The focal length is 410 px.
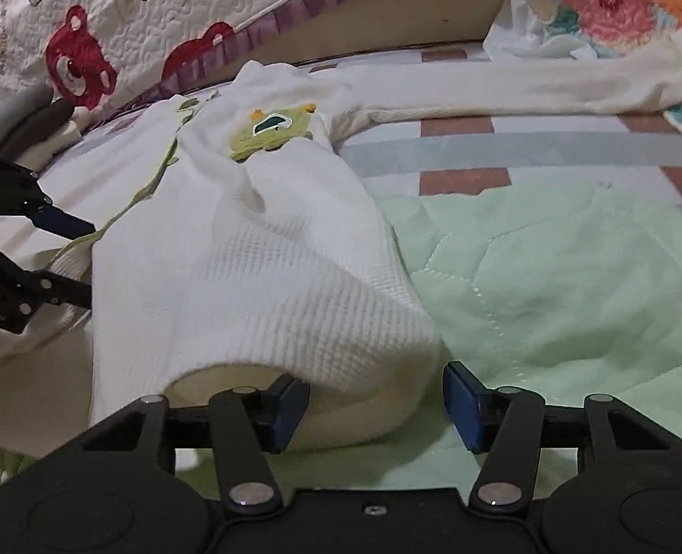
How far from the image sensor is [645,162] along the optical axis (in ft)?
0.95

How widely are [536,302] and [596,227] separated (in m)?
0.06

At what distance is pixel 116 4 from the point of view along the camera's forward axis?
2.160 feet

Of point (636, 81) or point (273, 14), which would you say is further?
point (273, 14)

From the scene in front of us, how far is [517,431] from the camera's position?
0.08 meters

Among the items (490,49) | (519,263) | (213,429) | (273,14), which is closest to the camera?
(213,429)

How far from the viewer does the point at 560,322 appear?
164 mm

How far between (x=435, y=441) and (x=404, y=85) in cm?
45.0

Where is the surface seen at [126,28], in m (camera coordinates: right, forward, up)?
(-0.469, 0.698, 0.526)

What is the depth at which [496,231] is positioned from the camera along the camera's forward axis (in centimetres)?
20.2

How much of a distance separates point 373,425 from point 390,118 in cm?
36.4

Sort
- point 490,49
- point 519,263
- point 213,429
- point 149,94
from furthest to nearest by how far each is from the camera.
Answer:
point 149,94 > point 490,49 > point 519,263 > point 213,429

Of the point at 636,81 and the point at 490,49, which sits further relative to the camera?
the point at 490,49

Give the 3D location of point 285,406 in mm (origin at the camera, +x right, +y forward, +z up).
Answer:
(-15, 106, -34)

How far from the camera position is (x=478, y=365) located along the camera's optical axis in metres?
0.17

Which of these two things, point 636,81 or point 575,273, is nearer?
point 575,273

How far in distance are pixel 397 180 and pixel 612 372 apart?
23.3cm

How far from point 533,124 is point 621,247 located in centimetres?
25.1

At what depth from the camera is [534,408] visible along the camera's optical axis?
85 mm

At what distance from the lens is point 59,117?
2.429 feet

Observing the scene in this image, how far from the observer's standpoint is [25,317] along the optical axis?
183mm

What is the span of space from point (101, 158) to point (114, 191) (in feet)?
0.81

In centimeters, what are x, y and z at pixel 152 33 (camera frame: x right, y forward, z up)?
(-40.1, 70.4, 50.2)
